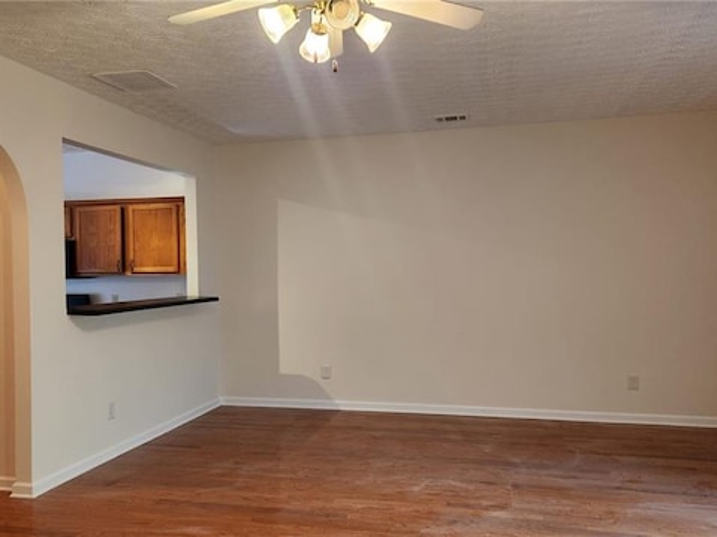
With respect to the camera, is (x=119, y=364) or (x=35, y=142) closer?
(x=35, y=142)

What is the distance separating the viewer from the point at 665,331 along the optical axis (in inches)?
187

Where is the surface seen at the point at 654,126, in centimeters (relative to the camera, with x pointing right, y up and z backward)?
(229, 110, -474)

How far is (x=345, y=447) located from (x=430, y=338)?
1.35 m

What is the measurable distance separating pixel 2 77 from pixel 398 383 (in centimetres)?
364

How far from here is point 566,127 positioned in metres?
4.89

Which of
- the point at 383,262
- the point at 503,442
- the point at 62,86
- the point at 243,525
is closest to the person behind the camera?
the point at 243,525

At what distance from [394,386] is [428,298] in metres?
0.82

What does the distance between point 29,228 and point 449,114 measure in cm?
294

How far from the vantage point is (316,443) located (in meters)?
4.32

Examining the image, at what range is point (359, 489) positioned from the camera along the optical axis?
3.45 meters

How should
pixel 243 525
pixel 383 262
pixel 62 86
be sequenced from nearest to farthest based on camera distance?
1. pixel 243 525
2. pixel 62 86
3. pixel 383 262

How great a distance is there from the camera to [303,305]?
541cm

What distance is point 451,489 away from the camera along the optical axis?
11.3 feet

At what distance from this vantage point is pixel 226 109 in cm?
430

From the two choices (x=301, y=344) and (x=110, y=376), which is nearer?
(x=110, y=376)

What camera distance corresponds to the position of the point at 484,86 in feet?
12.6

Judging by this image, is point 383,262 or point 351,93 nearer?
point 351,93

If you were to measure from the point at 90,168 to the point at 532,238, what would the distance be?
4422 mm

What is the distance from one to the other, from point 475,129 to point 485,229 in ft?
2.73

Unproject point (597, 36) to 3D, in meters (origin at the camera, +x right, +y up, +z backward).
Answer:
(1.18, 1.14, -3.02)

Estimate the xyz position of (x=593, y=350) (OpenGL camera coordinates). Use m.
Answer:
(1.87, -0.66, -4.88)

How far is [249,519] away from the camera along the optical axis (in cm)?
305
